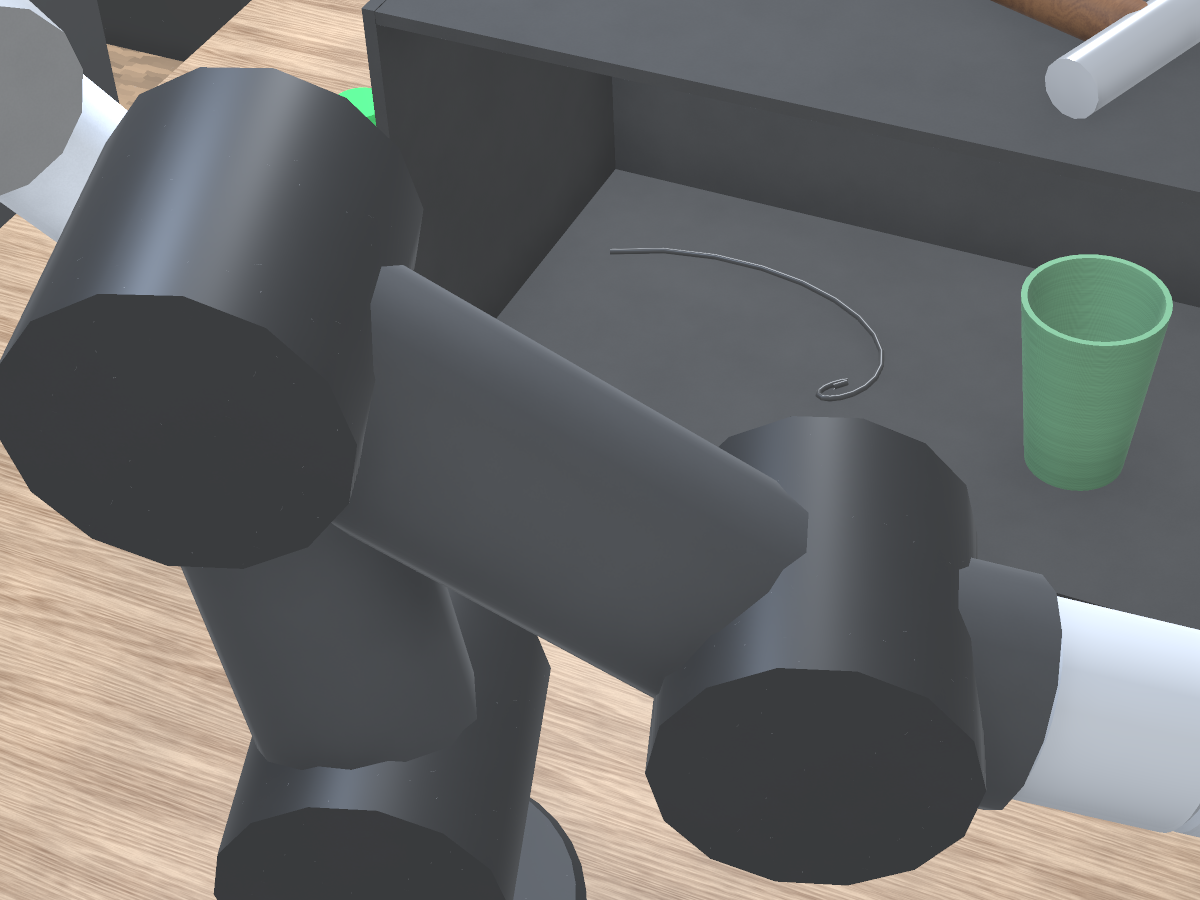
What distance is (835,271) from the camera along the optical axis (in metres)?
1.219

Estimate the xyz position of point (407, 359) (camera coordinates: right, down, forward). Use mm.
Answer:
(-58, -27, 657)

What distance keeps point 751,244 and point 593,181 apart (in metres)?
0.105

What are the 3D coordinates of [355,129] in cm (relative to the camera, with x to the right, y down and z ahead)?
(-7.7, -10.1, 68.7)

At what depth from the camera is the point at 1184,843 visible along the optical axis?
0.923 metres

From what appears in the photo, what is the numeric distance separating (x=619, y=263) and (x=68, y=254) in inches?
24.56

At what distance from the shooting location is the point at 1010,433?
111.2cm

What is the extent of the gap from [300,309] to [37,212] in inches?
12.82

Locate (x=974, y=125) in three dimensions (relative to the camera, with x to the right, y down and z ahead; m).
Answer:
(0.155, -0.134, 0.897)

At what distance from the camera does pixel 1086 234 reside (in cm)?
118.5

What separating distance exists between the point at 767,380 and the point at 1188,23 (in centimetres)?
32.0

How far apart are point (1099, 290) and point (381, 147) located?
48.5 cm

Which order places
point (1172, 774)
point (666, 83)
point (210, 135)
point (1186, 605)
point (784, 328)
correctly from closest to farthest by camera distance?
1. point (210, 135)
2. point (1172, 774)
3. point (666, 83)
4. point (1186, 605)
5. point (784, 328)

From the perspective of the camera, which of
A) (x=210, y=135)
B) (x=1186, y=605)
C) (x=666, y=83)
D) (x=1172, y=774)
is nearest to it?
(x=210, y=135)

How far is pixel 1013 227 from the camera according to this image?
1203 millimetres

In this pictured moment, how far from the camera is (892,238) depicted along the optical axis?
4.068 ft

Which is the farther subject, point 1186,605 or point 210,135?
point 1186,605

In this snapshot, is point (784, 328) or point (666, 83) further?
point (784, 328)

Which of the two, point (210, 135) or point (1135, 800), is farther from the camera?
point (1135, 800)

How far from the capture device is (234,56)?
1.427m

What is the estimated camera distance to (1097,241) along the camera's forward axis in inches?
46.63

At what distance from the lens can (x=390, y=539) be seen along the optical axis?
0.679 metres

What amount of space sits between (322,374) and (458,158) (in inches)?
19.85
